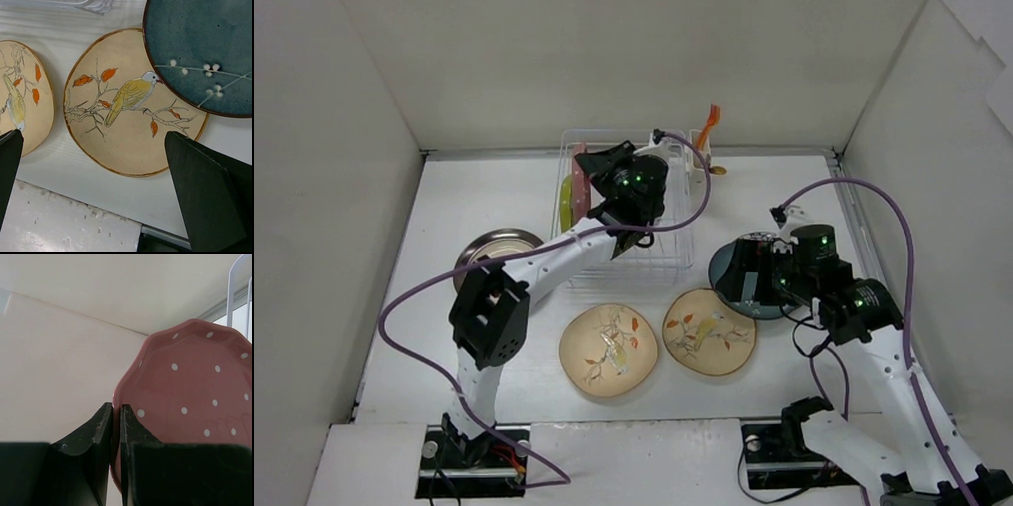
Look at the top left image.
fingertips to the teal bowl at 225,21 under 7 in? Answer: No
